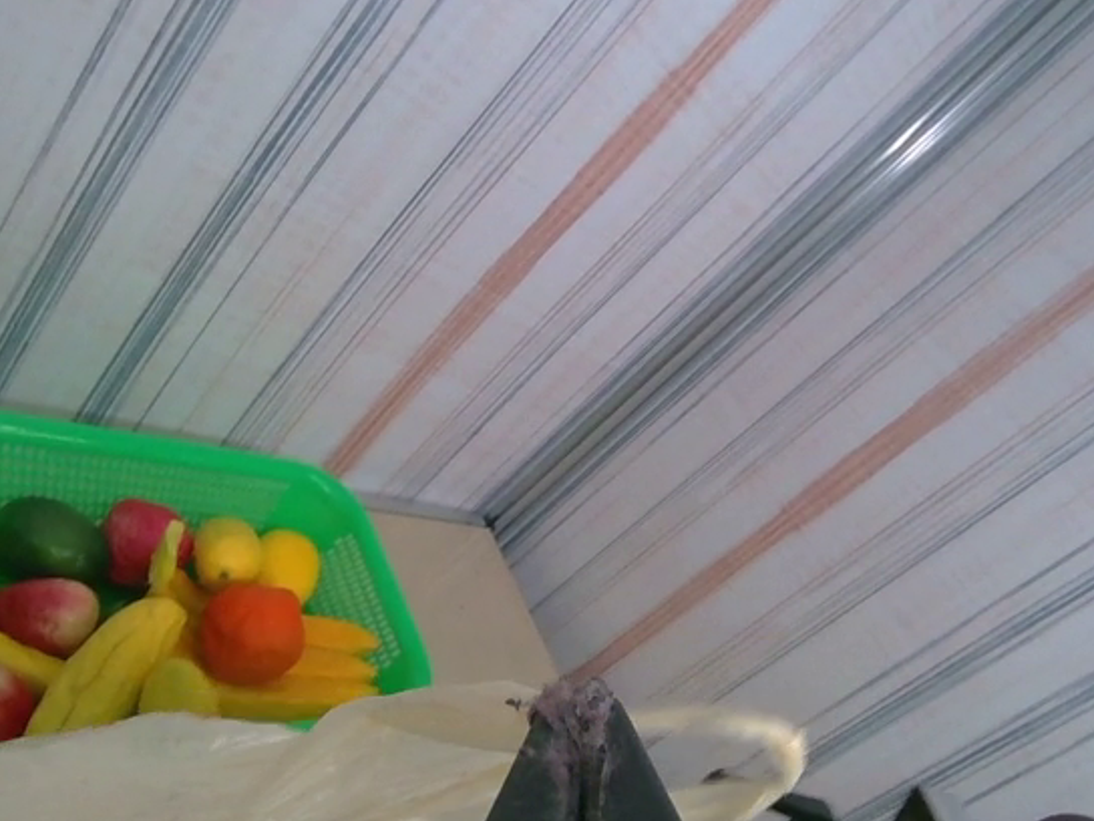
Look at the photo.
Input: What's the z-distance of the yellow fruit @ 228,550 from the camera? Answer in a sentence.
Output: The estimated depth of the yellow fruit @ 228,550 from the camera is 60.4 cm.
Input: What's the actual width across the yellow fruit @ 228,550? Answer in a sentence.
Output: To grasp the yellow fruit @ 228,550, the gripper must open about 4.9 cm.
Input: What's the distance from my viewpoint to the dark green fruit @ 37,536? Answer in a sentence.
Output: Measured from the camera, the dark green fruit @ 37,536 is 53.5 cm away.
